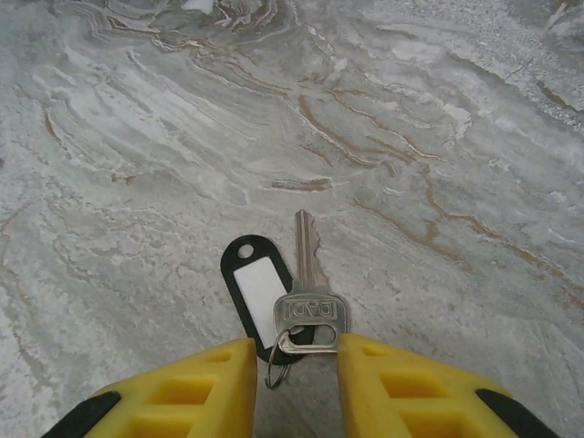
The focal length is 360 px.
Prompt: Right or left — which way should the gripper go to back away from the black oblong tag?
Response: Right

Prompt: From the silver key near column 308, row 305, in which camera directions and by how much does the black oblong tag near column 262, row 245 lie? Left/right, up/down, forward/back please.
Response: 1.7 cm to the left / 1.9 cm up / 1.2 cm forward

